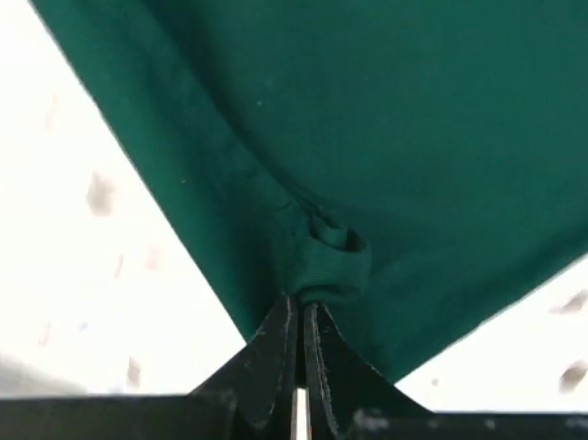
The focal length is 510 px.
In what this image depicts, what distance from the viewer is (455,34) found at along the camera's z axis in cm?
22.3

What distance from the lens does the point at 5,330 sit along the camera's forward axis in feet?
1.08

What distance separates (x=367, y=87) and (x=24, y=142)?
0.607ft

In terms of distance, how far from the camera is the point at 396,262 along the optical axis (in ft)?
0.81

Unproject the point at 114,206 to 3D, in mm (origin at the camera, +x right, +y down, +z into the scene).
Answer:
(-99, -7, 284)

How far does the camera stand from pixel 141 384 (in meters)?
0.33

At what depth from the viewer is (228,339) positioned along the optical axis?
0.30 m

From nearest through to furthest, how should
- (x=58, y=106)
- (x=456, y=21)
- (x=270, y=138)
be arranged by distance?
(x=456, y=21)
(x=270, y=138)
(x=58, y=106)

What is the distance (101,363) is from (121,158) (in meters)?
0.14

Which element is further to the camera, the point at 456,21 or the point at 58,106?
the point at 58,106

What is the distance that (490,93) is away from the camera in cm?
23.0

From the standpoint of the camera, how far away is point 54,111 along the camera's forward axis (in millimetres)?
271

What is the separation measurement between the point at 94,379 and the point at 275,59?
0.23 m

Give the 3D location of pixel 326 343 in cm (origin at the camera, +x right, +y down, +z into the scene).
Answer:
(0.7, 2.5, 10.3)

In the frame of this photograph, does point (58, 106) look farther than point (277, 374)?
Yes

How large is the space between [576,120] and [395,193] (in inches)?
3.42

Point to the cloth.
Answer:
(329, 258)

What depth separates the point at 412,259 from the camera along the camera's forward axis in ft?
0.81
